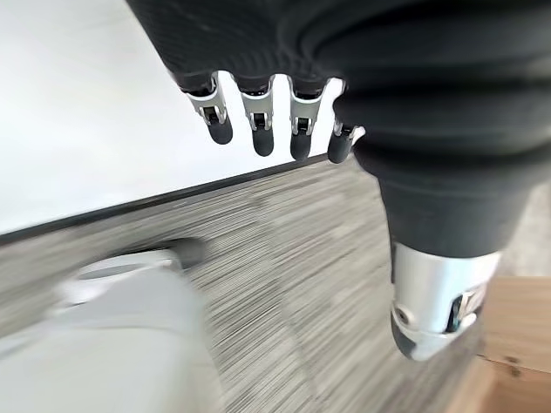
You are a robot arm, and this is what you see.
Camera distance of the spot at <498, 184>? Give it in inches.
approx. 2.5 inches
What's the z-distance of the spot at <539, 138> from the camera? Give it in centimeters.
approx. 6.2 centimeters
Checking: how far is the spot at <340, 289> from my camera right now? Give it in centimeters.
approx. 83.2 centimeters
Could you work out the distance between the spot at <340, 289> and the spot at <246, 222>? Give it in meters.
approx. 0.379 meters
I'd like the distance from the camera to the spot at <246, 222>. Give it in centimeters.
approx. 69.2 centimeters
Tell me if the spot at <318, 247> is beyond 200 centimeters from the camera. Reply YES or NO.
NO
